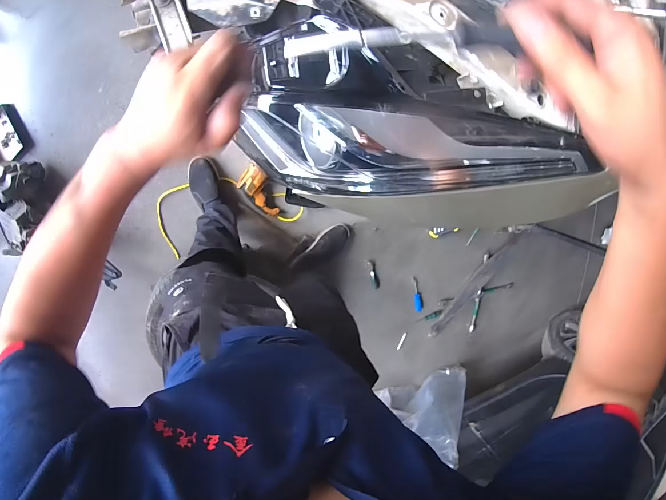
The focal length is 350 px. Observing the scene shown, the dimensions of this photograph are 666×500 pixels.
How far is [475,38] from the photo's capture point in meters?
0.152

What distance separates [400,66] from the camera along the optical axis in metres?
0.357

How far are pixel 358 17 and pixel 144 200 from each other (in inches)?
42.49

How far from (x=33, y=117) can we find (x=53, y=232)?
123.8 centimetres

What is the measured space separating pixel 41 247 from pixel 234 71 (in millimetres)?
216

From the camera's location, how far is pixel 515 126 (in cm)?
37.1

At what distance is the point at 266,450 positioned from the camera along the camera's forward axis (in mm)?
213

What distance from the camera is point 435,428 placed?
149.9 cm

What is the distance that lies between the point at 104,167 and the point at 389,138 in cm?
39.7

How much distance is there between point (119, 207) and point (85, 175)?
0.042 metres

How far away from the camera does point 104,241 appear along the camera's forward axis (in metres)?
0.262

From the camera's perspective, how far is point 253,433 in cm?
22.8

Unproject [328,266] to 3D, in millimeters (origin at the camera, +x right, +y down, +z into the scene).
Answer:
(-18, 64, 1388)

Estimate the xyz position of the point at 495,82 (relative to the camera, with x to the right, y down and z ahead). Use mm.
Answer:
(209, -213, 376)

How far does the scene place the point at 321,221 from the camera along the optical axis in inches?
55.24

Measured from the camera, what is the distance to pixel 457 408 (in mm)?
1644

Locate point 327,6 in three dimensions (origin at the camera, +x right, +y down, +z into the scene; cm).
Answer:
(-0.6, -27.1, 32.2)
